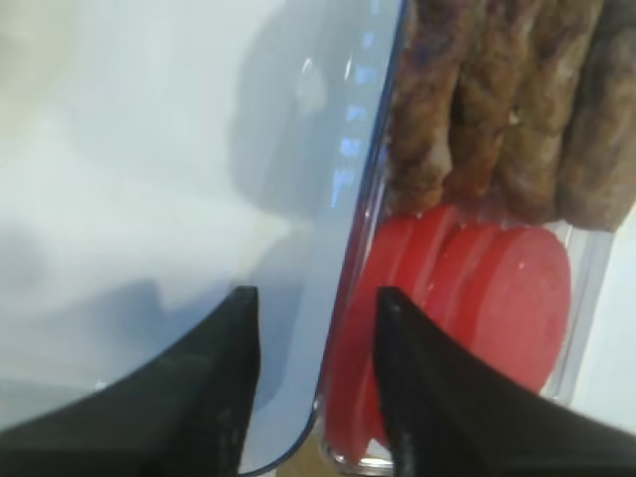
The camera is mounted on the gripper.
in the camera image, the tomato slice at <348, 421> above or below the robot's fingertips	below
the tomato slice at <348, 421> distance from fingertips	1.4 inches
